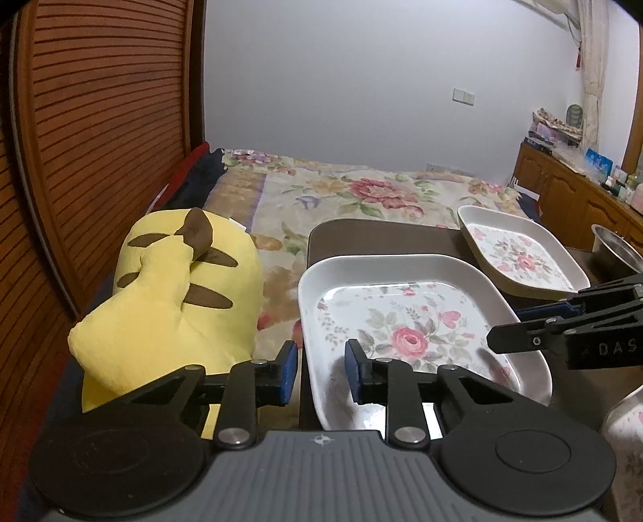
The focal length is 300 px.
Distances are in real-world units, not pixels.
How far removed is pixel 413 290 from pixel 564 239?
1.83 m

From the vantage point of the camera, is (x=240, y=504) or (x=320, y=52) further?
(x=320, y=52)

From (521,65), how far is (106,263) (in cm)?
254.3

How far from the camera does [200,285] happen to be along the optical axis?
32.8cm

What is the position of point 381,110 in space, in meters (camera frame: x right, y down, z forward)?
(0.363, -1.083, 1.692)

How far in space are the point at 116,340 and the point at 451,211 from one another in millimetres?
1046

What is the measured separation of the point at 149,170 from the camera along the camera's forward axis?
2.223 ft

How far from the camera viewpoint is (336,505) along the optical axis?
0.04 meters

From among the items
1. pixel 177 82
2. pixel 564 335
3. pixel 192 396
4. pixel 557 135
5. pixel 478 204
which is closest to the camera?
pixel 192 396

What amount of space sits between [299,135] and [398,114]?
2.191ft

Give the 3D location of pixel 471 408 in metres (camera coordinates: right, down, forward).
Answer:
(0.038, 0.034, 0.065)

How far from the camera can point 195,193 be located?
2.556ft

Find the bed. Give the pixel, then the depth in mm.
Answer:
[362,193], 1007 mm

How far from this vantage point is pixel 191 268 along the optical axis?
0.33 metres

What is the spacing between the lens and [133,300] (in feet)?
0.77

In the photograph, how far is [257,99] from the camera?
64.25 inches

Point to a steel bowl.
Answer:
[615,249]

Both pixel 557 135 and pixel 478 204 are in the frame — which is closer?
pixel 478 204

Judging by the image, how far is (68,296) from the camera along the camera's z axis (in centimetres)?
40.3

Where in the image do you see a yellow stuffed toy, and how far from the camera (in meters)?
[177,289], 0.273 meters
